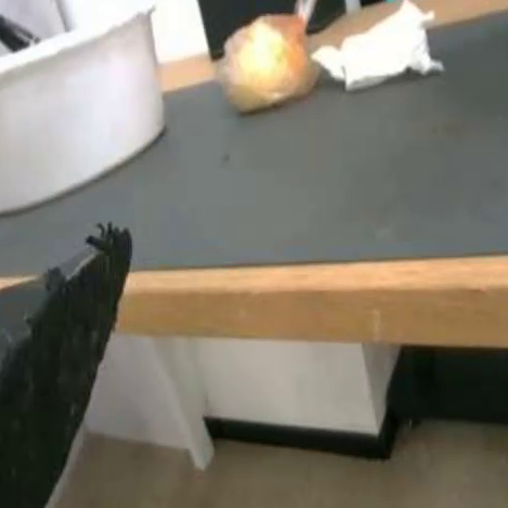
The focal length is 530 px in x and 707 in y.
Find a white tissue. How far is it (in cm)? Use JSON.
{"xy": [392, 48], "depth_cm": 44.9}
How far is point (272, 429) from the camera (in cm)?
135.6
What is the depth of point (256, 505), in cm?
124.5
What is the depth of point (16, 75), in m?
0.412
